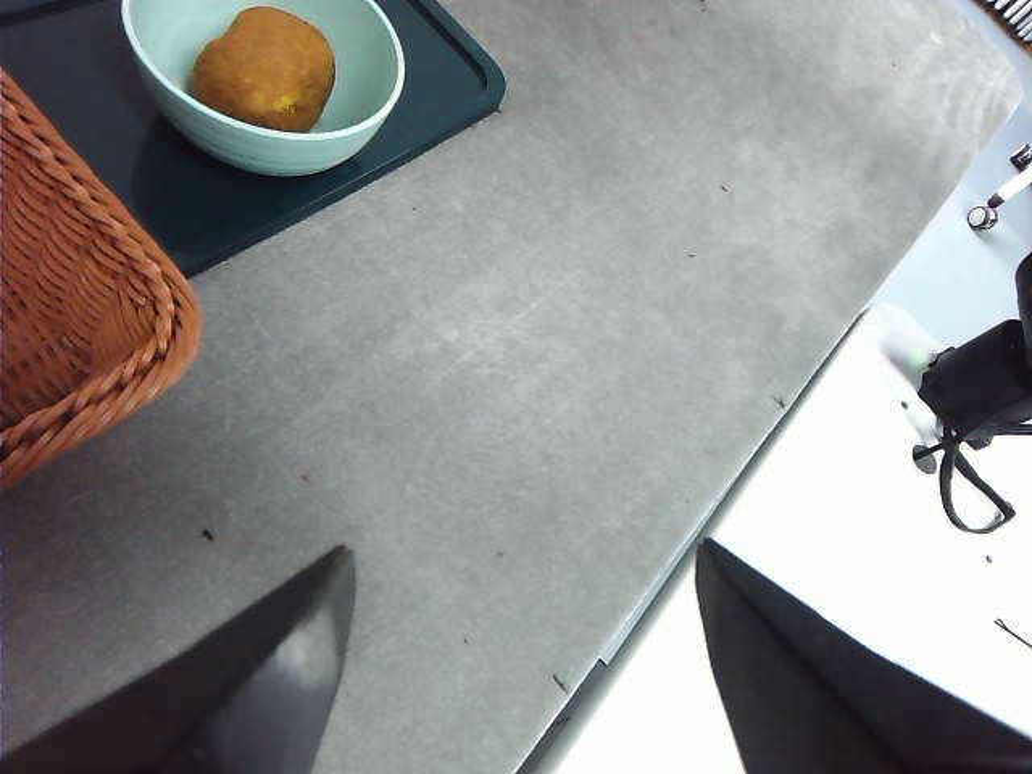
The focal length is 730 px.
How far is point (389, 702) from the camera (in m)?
0.289
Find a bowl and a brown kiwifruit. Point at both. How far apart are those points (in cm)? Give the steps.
Bowl: at (379, 89), depth ≈ 36.2 cm
Brown kiwifruit: at (265, 66), depth ≈ 33.2 cm
Difference in the image plane ≈ 4.6 cm
Depth difference = 36.2 − 33.2 = 3.0 cm
Total distance = √(difference in the image plane² + depth difference²) = √(4.6² + 3.0²) = 5.5 cm
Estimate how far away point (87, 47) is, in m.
0.356
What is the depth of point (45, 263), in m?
0.278
